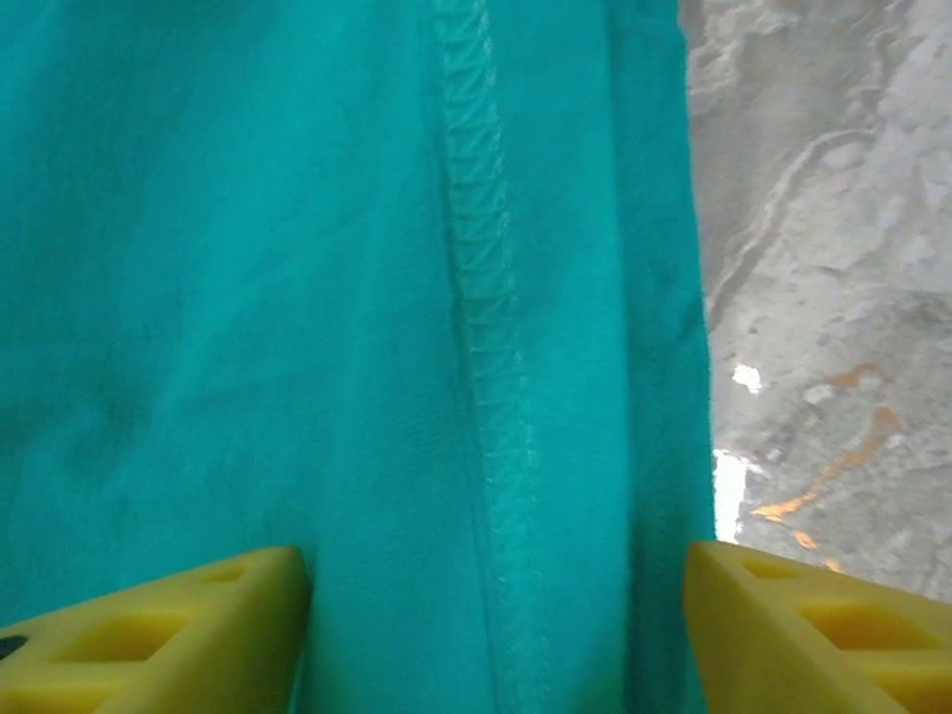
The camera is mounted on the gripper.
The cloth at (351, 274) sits 6.2 centimetres from the gripper's fingertips.
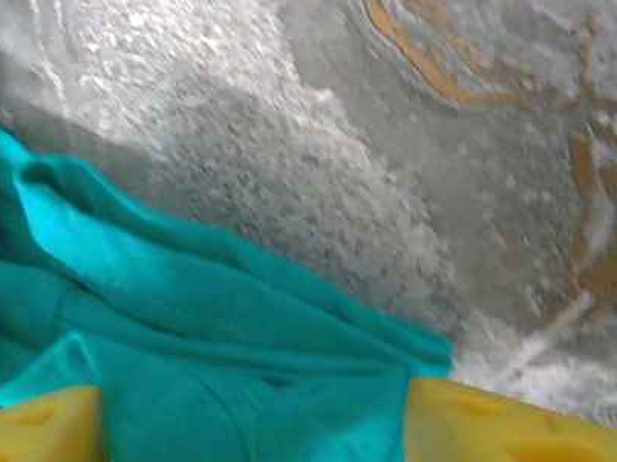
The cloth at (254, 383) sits 0.7 centimetres from the gripper's fingertips.
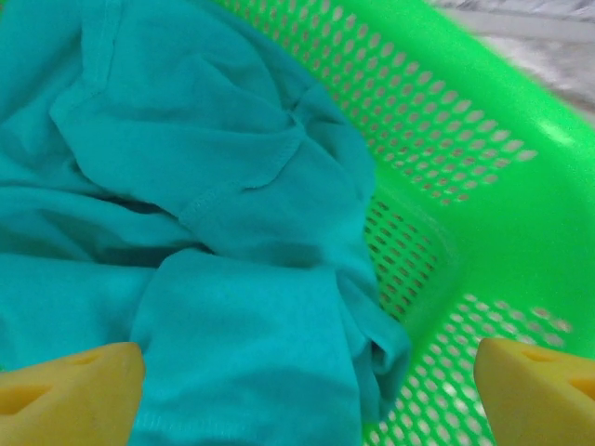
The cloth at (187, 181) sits 9.6 centimetres from the gripper's fingertips.
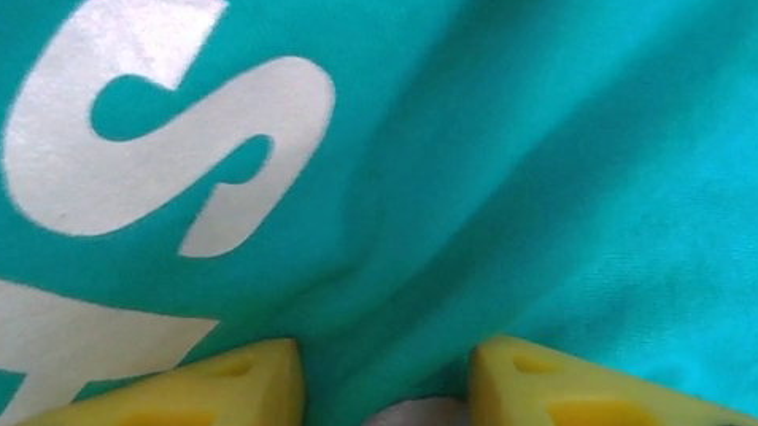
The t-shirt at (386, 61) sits 4.7 centimetres from the gripper's fingertips.
